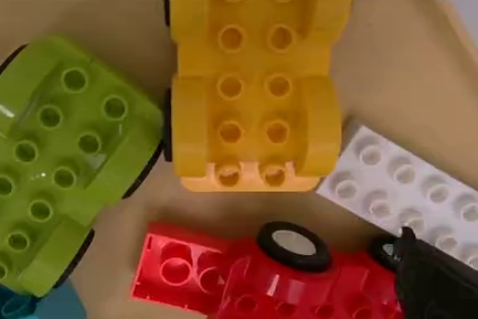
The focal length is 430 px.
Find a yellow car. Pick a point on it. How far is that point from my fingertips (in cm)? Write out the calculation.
Where the fingertips would meet: pixel (188, 265), depth: about 9.5 cm
Yellow car: pixel (257, 50), depth: about 14.2 cm
Ahead = object depth - fingertip depth = 14.2 - 9.5 = 4.7 cm
Right of the fingertips: about 2.3 cm
Down from the fingertips: about -5.4 cm
Total distance = sqrt(ahead^2 + right^2 + down^2) = sqrt(4.7^2 + 2.3^2 + (-5.4)^2) = 7.5 cm
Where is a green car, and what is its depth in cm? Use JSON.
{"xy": [45, 161], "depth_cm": 15.3}
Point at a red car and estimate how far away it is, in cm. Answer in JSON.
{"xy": [298, 304], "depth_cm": 14.7}
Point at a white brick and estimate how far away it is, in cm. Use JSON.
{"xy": [429, 198], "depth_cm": 16.8}
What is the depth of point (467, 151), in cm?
17.1
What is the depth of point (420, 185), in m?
0.17
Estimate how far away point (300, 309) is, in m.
0.16
